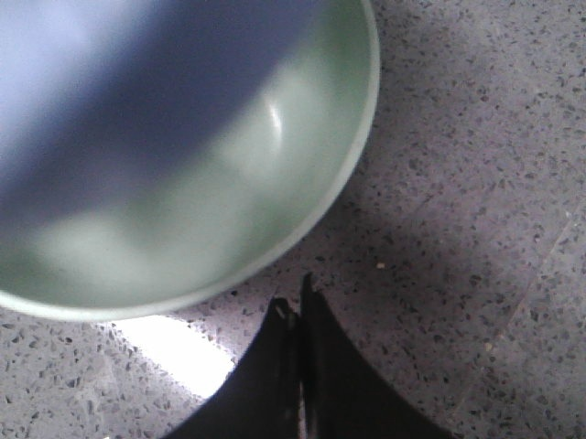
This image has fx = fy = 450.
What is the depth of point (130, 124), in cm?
10.3
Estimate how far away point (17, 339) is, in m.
0.15
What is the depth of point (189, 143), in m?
0.12
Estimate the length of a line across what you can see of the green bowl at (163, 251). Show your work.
Physical size ~ 9.0 cm
Opposite edges: (51, 317), (378, 74)
Apparent size = sqrt((378 - 51)**2 + (317 - 74)**2) = 407 px
